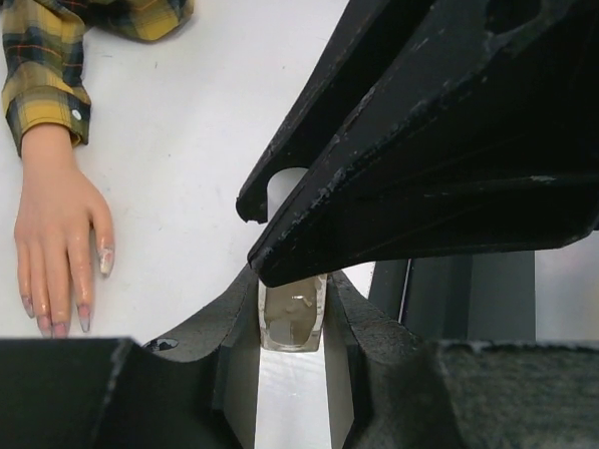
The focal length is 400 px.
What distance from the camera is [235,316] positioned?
93 millimetres

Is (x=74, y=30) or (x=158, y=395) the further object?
(x=74, y=30)

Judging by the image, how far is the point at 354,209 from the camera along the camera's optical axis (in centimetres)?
8.6

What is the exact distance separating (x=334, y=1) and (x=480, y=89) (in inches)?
26.70

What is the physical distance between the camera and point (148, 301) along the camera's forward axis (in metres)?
0.37

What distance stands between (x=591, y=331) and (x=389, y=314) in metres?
0.21

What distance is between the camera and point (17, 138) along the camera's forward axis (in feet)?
1.36

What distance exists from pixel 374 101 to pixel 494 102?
20 mm

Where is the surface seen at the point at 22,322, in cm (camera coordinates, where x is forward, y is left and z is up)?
(35.0, 25.0, -8.8)

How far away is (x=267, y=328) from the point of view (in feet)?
0.39

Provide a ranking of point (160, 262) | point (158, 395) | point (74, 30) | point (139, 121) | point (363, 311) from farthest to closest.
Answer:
point (74, 30) → point (139, 121) → point (160, 262) → point (363, 311) → point (158, 395)

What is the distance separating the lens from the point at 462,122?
7.0 centimetres

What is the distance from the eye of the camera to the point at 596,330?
395mm

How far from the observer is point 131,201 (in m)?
0.42

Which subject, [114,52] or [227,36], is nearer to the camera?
[114,52]

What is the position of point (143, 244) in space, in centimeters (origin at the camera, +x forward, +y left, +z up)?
(39.9, 15.8, -2.0)

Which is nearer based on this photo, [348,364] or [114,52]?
[348,364]

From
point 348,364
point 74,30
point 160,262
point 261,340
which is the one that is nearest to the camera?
point 348,364

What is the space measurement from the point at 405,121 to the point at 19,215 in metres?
0.42

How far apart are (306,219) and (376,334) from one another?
0.03 metres

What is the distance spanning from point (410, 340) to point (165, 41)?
1.953 feet

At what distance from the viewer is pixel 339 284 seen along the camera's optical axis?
121mm

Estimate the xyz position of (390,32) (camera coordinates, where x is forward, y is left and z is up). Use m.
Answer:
(0.078, -0.018, 0.038)
